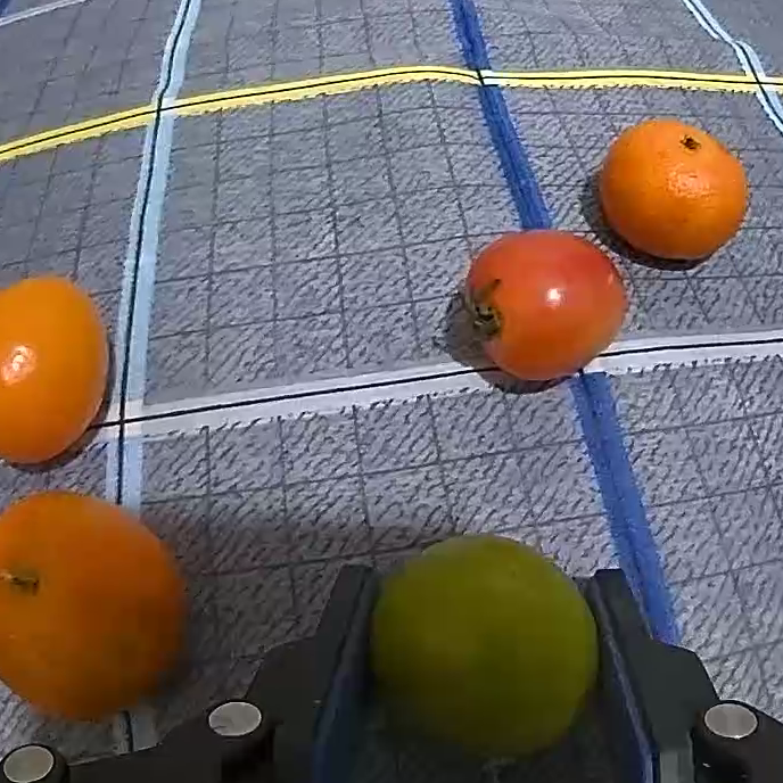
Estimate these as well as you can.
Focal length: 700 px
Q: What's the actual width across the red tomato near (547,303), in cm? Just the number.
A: 3.3
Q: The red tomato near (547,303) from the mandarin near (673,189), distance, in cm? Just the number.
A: 5.0
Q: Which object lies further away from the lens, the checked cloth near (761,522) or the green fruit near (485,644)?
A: checked cloth
